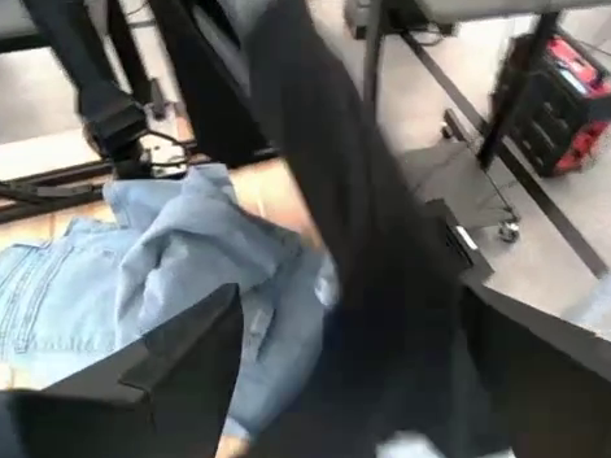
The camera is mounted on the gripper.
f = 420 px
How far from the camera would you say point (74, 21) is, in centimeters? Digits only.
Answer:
52.3
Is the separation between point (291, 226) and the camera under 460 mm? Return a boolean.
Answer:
false
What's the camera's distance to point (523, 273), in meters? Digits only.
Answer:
1.465
